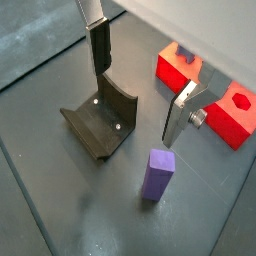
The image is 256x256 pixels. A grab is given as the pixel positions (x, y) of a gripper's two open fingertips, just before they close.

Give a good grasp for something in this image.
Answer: [[132, 160], [183, 189]]

